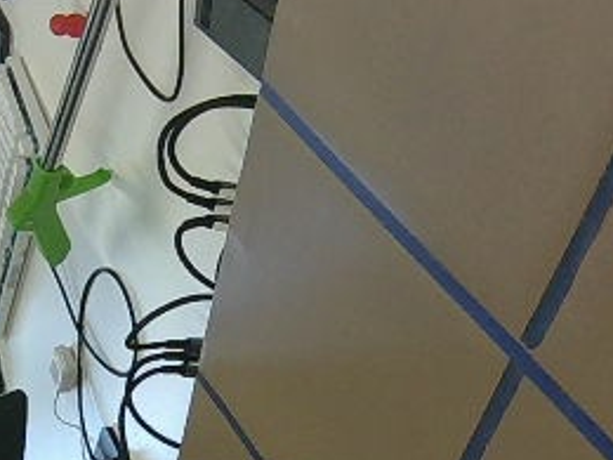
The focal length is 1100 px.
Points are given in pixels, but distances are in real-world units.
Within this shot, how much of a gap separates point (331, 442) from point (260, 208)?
0.149 metres

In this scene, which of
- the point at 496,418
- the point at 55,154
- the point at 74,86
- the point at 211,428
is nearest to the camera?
the point at 496,418

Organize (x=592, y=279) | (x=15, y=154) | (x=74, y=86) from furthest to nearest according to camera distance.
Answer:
(x=15, y=154) > (x=74, y=86) > (x=592, y=279)

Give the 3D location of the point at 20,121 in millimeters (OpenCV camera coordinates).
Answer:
(-302, -117, 1154)

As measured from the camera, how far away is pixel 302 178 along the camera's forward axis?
0.642 meters

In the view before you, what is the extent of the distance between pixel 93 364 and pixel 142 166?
0.294 metres

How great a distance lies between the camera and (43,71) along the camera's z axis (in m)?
1.126

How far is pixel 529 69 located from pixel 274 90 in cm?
19.6

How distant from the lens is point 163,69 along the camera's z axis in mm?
911

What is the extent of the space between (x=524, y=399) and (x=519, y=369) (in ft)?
0.047

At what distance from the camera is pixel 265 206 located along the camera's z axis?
26.88 inches

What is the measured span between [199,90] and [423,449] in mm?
383

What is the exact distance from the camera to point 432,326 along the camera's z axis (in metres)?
0.567

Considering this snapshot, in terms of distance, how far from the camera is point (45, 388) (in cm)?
133.2

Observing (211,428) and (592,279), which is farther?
(211,428)

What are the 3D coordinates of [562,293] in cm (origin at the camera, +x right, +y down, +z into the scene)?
(10.8, 2.8, 49.3)

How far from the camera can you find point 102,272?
1.101 m

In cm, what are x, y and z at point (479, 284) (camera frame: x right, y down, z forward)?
(8.0, 2.6, 53.4)

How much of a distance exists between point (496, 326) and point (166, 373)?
1.400 feet

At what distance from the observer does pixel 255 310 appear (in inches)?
28.10

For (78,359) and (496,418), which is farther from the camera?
(78,359)

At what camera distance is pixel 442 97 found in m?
0.535

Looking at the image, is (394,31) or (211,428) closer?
(394,31)
